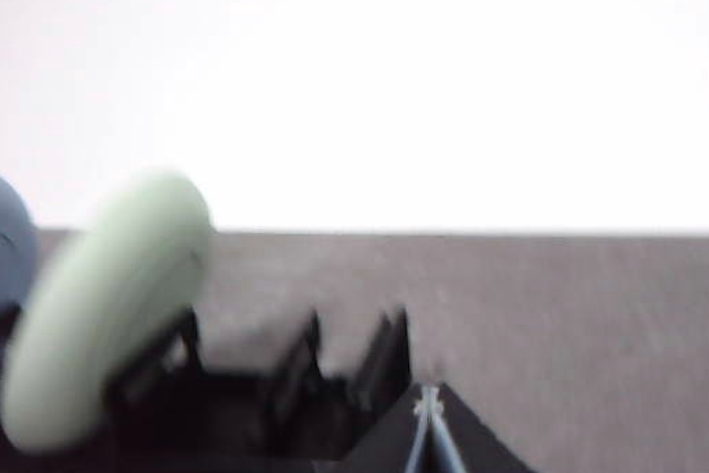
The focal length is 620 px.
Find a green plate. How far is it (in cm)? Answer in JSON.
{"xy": [104, 308], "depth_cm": 33.9}
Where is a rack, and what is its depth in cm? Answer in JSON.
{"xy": [274, 397], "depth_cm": 38.7}
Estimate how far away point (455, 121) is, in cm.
75.2
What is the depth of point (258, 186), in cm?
81.4
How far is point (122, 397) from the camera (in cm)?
38.3
